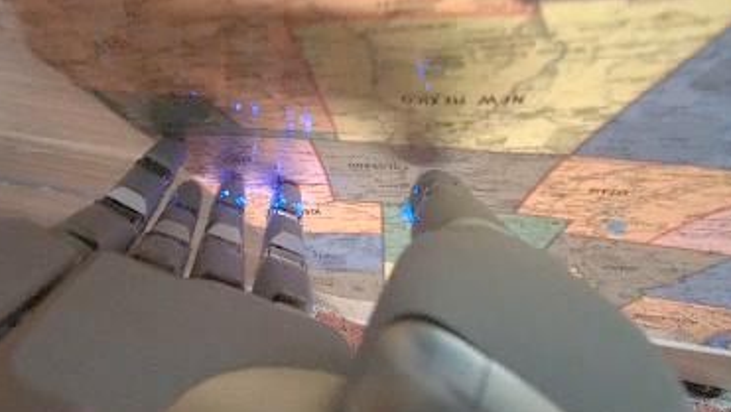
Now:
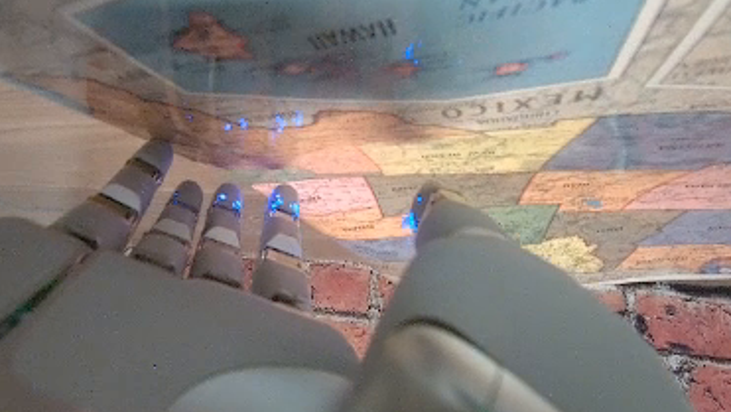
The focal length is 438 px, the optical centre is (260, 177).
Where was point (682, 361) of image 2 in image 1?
out of view
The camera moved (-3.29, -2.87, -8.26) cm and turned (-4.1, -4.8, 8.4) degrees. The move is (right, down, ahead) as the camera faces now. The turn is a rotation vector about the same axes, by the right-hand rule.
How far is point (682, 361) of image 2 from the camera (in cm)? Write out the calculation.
In image 1: out of view, so can't triangulate
Depth ~ 49.5 cm
